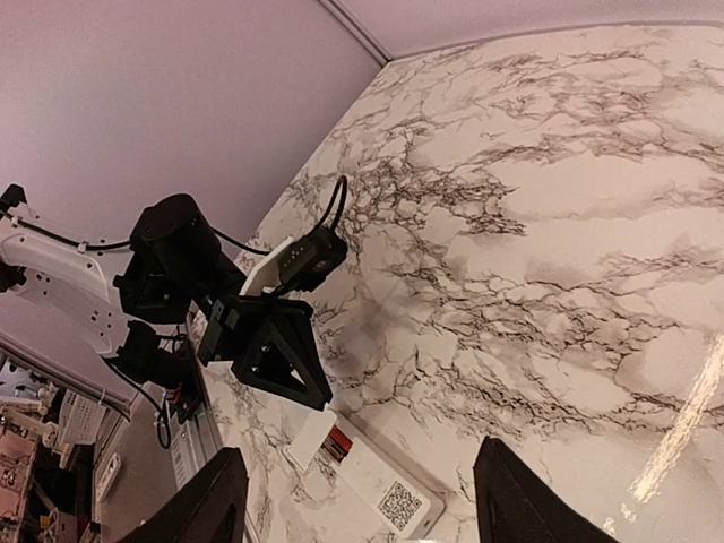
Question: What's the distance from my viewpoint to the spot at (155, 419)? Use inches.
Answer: 25.4 in

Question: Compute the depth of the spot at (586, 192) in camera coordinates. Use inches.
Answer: 10.9 in

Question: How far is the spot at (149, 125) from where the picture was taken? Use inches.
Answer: 25.8 in

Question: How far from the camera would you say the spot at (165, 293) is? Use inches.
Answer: 14.3 in

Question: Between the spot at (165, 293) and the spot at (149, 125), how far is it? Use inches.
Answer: 18.5 in

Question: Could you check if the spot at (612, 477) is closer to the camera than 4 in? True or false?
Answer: false

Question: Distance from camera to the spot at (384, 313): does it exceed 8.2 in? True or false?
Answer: true

